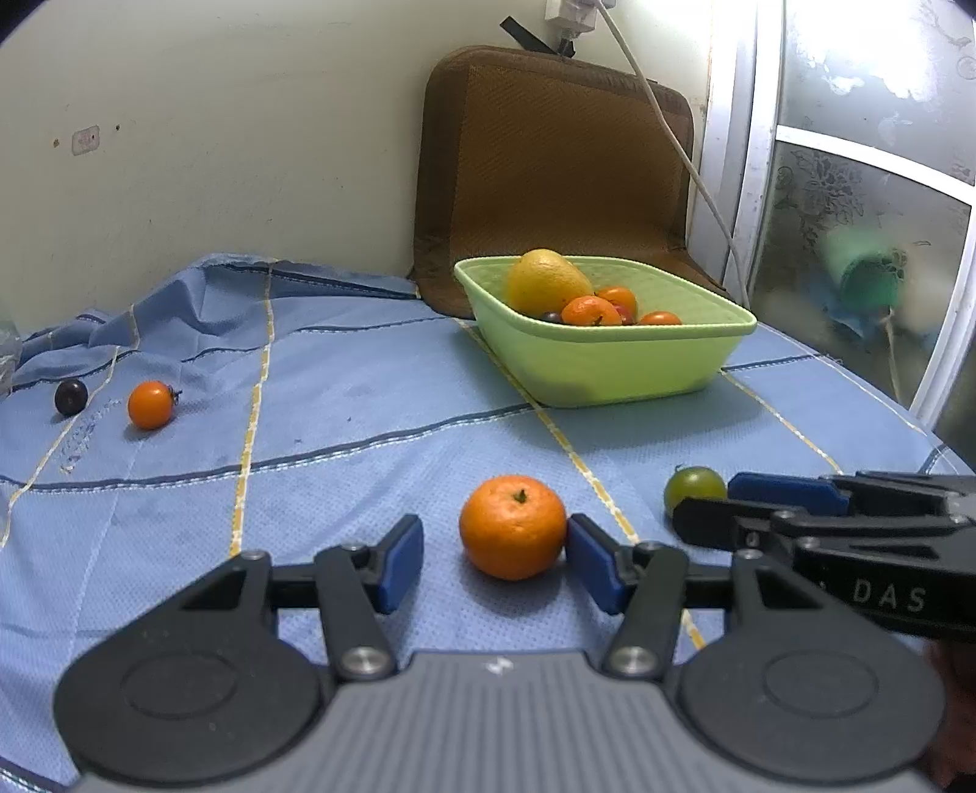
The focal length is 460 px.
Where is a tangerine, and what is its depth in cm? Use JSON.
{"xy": [513, 528], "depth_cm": 14.2}
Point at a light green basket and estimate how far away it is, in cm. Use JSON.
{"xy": [610, 360], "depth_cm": 23.1}
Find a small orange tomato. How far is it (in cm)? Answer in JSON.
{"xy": [150, 404], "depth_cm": 20.5}
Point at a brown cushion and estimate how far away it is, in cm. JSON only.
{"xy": [549, 165], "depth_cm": 43.9}
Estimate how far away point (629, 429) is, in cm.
24.1
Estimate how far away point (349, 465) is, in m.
0.202
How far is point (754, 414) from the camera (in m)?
0.264
